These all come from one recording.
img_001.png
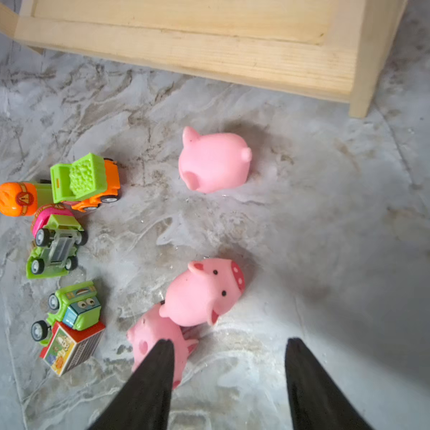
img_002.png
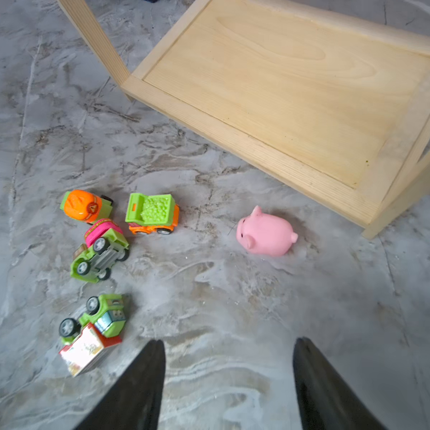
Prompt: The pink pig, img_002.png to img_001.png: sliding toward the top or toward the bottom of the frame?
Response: toward the top

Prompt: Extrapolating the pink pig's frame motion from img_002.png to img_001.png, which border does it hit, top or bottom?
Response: top

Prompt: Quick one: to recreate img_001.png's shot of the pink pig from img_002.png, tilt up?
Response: no

